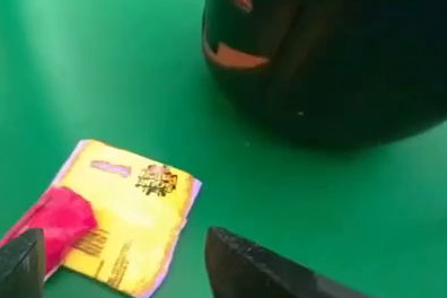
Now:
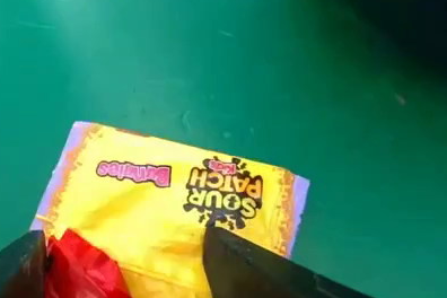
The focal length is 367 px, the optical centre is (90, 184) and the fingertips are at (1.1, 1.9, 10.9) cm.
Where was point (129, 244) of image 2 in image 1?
[102, 200]
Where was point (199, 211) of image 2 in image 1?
[142, 187]
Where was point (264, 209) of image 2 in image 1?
[177, 190]
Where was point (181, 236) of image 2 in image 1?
[131, 199]
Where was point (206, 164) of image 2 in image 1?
[149, 167]
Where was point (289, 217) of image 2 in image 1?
[189, 195]
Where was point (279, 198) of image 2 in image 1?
[185, 186]
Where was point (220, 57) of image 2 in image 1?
[159, 113]
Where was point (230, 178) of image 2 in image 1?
[161, 174]
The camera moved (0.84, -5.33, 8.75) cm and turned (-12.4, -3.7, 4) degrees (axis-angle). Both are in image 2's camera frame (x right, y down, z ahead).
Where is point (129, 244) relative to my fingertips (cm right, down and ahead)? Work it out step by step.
In image 1: (102, 200)
Lens distortion: small
Corrected for the turn = (102, 200) rotated by (12.4, 3.7, -4) degrees = (125, 118)
Parallax in y = 118 − 244 = -126 px
Pixels from centre = 118 − 184 = -66 px
Depth = (focal length × move down − pixels from centre × move ahead) ÷ parallax = (367 × (-5.33) − (-66) × 8.75) ÷ (-126) = (-1956.11 − (-577.5)) ÷ (-126) = -1378.61 ÷ (-126) = 10.9 cm
Right of the camera = (x − centre x) × depth ÷ focal length = (129 − 90) × 10.9 ÷ 367 = 1.2 cm
Down from the camera = (y − centre y) × depth ÷ focal length = (244 − 184) × 10.9 ÷ 367 = 1.8 cm
Offset = (right, down, depth) − fingertips = (1.2, 1.8, 10.9) − (1.1, 1.9, 10.9) = (0.1, -0.1, 0.0) cm
Between the fingers? yes
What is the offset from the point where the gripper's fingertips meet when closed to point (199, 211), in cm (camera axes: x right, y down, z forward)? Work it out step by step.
In image 1: (142, 187)
Lens distortion: small
Corrected for the turn = (142, 187) rotated by (12.4, 3.7, -4) degrees = (165, 101)
Parallax in y = 101 − 211 = -110 px
Pixels from centre = 101 − 184 = -83 px
Depth = (focal length × move down − pixels from centre × move ahead) ÷ parallax = (367 × (-5.33) − (-83) × 8.75) ÷ (-110) = (-1956.11 − (-726.25)) ÷ (-110) = -1229.86 ÷ (-110) = 11.2 cm
Right of the camera = (x − centre x) × depth ÷ focal length = (199 − 90) × 11.2 ÷ 367 = 3.3 cm
Down from the camera = (y − centre y) × depth ÷ focal length = (211 − 184) × 11.2 ÷ 367 = 0.8 cm
Offset = (right, down, depth) − fingertips = (3.3, 0.8, 11.2) − (1.1, 1.9, 10.9) = (2.2, -1.1, 0.3) cm
Between the fingers? maybe
